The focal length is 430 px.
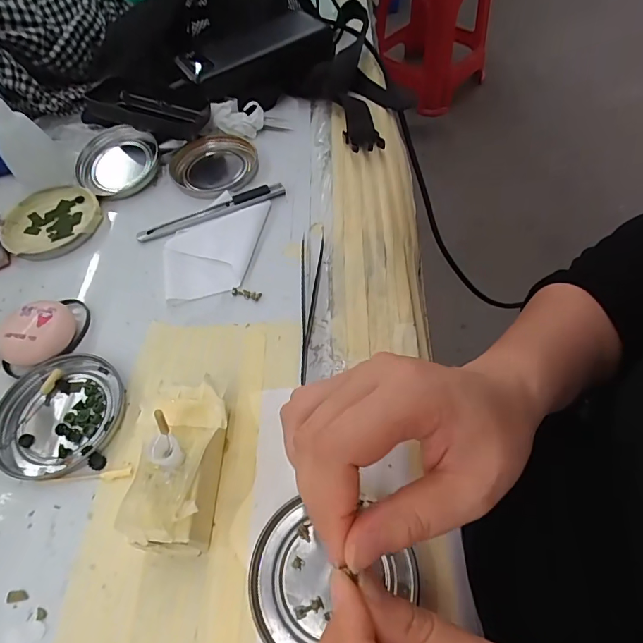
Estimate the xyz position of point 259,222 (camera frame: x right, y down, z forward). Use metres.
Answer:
(-0.051, -0.082, 0.350)

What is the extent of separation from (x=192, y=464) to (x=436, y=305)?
3.398ft

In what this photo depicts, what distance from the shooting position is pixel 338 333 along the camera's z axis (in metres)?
0.29

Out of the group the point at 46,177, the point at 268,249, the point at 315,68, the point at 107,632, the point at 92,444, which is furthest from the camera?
the point at 315,68

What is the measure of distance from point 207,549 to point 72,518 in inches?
3.21

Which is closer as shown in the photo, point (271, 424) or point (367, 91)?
point (271, 424)

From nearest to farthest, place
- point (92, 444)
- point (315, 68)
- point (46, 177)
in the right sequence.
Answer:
1. point (92, 444)
2. point (46, 177)
3. point (315, 68)

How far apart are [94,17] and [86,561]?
53.8cm

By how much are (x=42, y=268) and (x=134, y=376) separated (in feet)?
0.45

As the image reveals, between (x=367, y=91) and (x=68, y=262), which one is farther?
(x=367, y=91)

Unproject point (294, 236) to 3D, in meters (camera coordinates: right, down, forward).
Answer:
(-0.022, -0.067, 0.338)

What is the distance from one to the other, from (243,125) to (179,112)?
64 mm

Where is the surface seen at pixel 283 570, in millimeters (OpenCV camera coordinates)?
(-19, 126, 216)

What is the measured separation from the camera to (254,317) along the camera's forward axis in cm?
30.1

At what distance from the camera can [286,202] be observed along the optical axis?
36.0cm

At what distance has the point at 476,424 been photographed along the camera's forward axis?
166 mm

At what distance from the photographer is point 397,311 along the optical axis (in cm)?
29.4

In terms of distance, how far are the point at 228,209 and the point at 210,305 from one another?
9.5 cm

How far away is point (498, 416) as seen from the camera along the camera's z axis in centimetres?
17.5

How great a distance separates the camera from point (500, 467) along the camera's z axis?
17.0 cm

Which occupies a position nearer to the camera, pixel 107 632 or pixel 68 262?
pixel 107 632

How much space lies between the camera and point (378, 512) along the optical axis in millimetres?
155

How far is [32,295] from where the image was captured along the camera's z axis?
1.082ft
